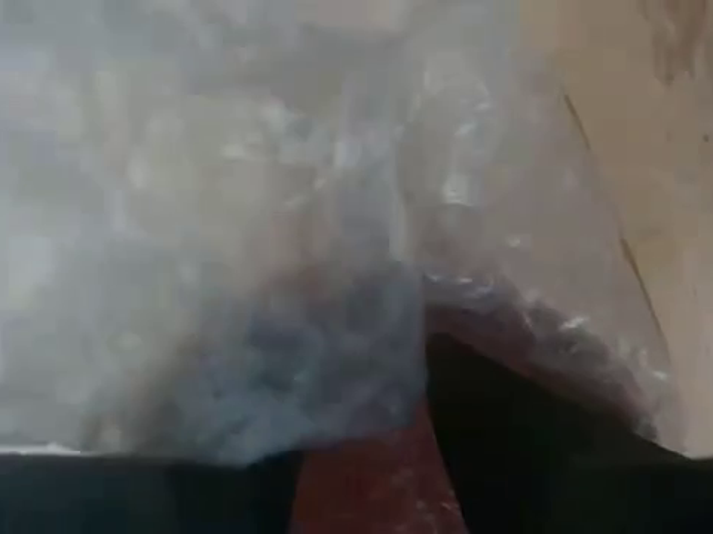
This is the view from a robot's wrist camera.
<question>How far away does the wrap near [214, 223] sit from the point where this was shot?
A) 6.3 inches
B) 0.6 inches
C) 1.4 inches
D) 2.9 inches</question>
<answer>A)</answer>
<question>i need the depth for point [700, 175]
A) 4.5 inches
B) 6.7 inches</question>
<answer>B)</answer>
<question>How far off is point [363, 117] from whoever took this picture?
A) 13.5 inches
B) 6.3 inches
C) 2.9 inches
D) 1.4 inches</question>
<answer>B)</answer>
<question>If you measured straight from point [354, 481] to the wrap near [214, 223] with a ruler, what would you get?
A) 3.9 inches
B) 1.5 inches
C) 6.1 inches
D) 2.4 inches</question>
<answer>A)</answer>
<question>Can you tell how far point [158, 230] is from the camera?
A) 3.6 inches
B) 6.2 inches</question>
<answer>B)</answer>
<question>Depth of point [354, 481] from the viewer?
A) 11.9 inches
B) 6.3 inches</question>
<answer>B)</answer>
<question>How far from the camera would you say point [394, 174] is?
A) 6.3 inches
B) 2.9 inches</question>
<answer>A)</answer>
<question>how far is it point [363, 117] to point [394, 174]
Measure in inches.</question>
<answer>0.8 inches.</answer>
